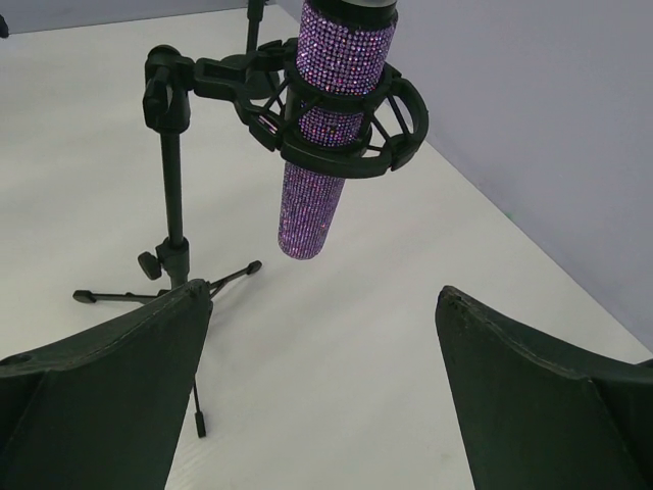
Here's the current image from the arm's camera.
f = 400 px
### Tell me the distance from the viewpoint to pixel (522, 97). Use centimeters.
58.7 cm

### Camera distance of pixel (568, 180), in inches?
23.1 in

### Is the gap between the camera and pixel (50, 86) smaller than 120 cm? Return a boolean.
true

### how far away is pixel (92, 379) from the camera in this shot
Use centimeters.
7.7 cm

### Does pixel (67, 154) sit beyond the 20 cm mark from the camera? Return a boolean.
true

